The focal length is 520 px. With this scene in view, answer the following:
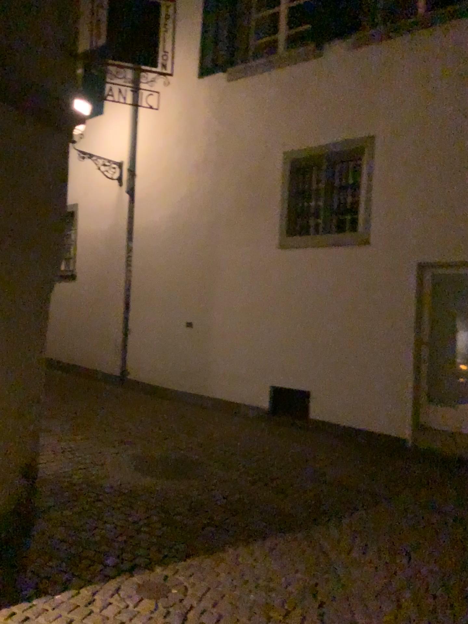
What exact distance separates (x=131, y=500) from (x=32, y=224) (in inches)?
90.0

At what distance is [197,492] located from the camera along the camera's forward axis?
4438 mm

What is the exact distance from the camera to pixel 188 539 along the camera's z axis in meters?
3.58

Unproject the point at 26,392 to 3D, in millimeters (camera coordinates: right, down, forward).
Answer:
(-1365, 578, 3412)

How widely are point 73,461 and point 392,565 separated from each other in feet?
9.74

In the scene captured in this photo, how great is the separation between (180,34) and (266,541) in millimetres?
3995

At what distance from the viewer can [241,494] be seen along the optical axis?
14.6ft

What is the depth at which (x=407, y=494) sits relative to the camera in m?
4.65

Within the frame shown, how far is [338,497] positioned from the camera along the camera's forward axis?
4.55m

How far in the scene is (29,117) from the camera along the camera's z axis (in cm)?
333

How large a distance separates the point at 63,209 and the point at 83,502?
2.23 meters

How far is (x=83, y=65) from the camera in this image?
3.82 meters

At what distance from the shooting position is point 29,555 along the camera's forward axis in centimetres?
315

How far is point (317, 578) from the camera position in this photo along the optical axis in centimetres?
321

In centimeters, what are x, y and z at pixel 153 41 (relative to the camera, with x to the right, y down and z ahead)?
(-60, -200, 391)

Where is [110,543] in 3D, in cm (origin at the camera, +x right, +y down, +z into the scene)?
(-82, 158, 341)
